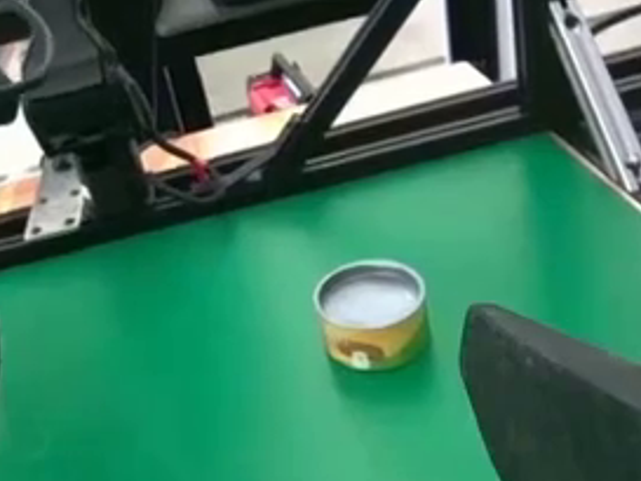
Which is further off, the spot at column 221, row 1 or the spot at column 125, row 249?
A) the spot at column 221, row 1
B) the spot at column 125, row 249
A

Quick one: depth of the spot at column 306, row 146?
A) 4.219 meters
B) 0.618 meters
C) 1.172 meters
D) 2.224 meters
B

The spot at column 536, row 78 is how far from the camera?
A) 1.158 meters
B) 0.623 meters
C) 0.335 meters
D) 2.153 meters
B

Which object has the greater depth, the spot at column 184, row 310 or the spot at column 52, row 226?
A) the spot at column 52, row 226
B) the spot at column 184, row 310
A

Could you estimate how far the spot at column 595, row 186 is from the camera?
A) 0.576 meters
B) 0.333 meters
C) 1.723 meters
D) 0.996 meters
A

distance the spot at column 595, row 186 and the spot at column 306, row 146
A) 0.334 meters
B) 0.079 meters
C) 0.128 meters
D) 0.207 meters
D

